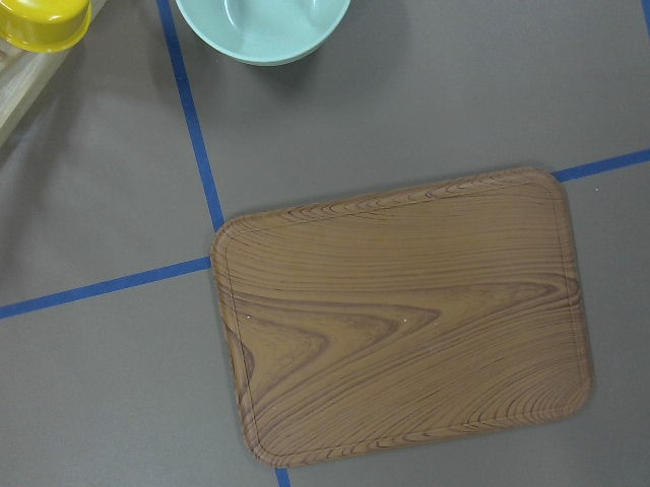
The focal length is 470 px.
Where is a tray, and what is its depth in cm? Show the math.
Location: (402, 317)
Endpoints: (229, 348), (579, 286)
Span in the image = √((579 - 229)² + (348 - 286)²) = 355 px
True span ≈ 29.9 cm
Distance from the camera = focal length · true span / span in the image = 470 · 29.9 / 355 = 39.6 cm
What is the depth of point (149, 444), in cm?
40.5
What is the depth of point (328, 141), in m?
0.402
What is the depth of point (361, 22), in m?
0.399
